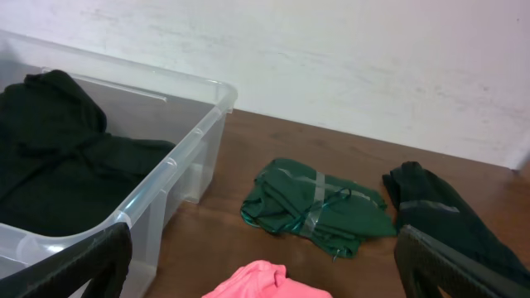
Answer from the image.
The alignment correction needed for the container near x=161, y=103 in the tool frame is 140 millimeters to the left and 26 millimeters down.
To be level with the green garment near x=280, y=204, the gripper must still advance 188 millimeters.
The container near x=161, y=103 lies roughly 317 millimeters from the fingertips.
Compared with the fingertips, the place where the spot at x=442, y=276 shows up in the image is lower.
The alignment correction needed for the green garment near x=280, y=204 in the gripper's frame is 20 millimeters to the right and 119 millimeters down.
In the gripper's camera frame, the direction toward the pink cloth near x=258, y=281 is down.
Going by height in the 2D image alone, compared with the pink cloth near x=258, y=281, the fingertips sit higher.
